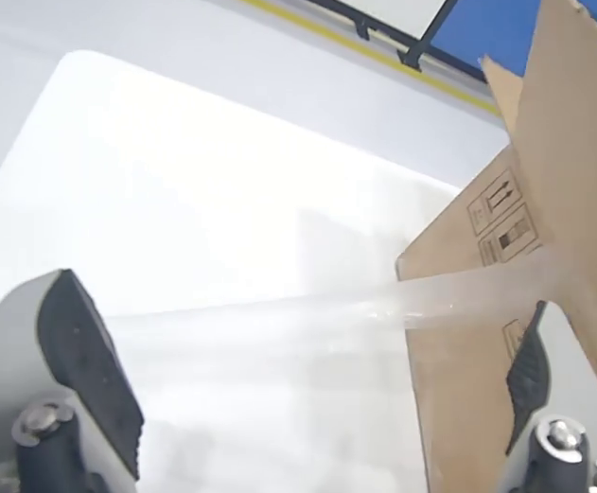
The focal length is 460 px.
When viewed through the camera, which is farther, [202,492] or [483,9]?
[483,9]

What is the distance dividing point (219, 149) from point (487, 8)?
244.2cm

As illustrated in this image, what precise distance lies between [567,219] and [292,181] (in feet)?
0.898

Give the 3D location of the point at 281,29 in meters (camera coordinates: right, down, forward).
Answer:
(-0.078, -1.008, 2.170)

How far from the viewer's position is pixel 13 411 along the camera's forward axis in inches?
3.16

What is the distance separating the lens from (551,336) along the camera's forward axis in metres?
0.104

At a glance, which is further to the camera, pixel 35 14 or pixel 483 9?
pixel 483 9

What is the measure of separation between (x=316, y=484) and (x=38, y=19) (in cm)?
173.8

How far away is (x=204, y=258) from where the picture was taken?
1.199ft

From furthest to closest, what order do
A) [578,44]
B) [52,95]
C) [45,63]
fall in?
[45,63] > [52,95] > [578,44]

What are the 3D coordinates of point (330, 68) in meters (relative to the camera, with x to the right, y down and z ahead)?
(0.151, -0.827, 2.158)

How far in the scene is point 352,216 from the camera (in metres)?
0.479

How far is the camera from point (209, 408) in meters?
0.291

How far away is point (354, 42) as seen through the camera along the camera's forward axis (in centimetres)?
243.3

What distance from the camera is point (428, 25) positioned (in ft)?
7.940

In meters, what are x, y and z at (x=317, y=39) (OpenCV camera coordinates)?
(0.093, -1.007, 2.262)

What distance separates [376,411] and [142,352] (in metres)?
0.180

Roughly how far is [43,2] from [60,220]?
1.630 meters

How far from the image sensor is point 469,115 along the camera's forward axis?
252.7 cm

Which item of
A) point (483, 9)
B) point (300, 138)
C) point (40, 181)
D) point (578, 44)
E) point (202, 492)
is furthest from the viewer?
point (483, 9)

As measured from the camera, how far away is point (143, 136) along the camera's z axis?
41.8 centimetres

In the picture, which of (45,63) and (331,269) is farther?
(45,63)
